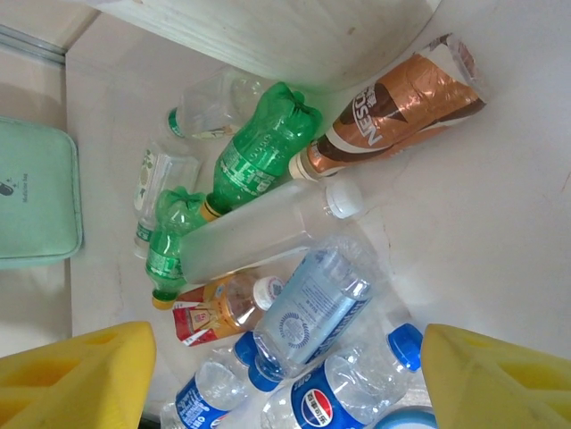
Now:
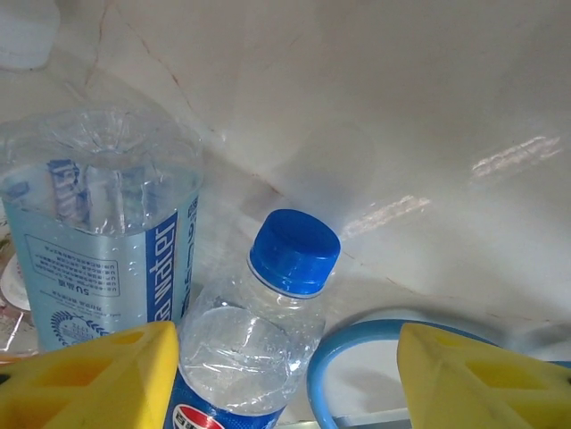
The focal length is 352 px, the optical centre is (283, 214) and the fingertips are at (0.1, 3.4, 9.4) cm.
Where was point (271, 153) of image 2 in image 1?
[417, 297]
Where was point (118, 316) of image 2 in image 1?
[319, 328]
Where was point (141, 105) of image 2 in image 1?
[367, 247]
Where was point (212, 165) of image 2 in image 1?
[386, 288]
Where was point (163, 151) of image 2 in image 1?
[369, 271]
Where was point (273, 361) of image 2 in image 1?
[376, 391]
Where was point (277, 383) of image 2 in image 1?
[373, 403]
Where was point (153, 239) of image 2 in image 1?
[354, 305]
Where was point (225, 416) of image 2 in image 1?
[339, 408]
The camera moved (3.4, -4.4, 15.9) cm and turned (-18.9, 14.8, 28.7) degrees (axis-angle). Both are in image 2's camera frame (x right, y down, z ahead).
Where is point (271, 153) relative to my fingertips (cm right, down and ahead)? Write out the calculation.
Same point in image 1: (417, 297)
Lens distortion: small
Without the rotation = (417, 297) rotated by (18.9, -14.8, -28.7) degrees = (317, 134)
Disparity in x = 317 - 271 = 46 px
Pixels from centre = 317 - 283 = 34 px
Depth = (focal length * move right - pixels from centre * move ahead) / disparity = (352 * 3.4 - 34 * 15.9) / 46 = (1196.8 - 540.6) / 46 = 656.2 / 46 = 14.3 cm
Right of the camera = (x - centre x) * depth / focal length = (271 - 283) * 14.3 / 352 = -0.5 cm
Down from the camera = (y - centre y) * depth / focal length = (153 - 214) * 14.3 / 352 = -2.5 cm
Offset = (right, down, depth) - fingertips = (-0.5, -2.5, 14.3) - (0.1, 3.4, 9.4) = (-0.6, -5.9, 4.9) cm
Between the fingers? no
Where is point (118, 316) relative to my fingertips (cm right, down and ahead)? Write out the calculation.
Same point in image 1: (319, 328)
Lens distortion: small
Without the rotation = (319, 328) rotated by (18.9, -14.8, -28.7) degrees = (251, 204)
Disparity in x = 251 - 118 = 133 px
Pixels from centre = 251 - 283 = -32 px
Depth = (focal length * move right - pixels from centre * move ahead) / disparity = (352 * 3.4 - (-32) * 15.9) / 133 = (1196.8 - (-508.8)) / 133 = 1705.6 / 133 = 12.8 cm
Right of the camera = (x - centre x) * depth / focal length = (118 - 283) * 12.8 / 352 = -6.0 cm
Down from the camera = (y - centre y) * depth / focal length = (316 - 214) * 12.8 / 352 = 3.7 cm
Offset = (right, down, depth) - fingertips = (-6.0, 3.7, 12.8) - (0.1, 3.4, 9.4) = (-6.1, 0.3, 3.4) cm
Between the fingers? no
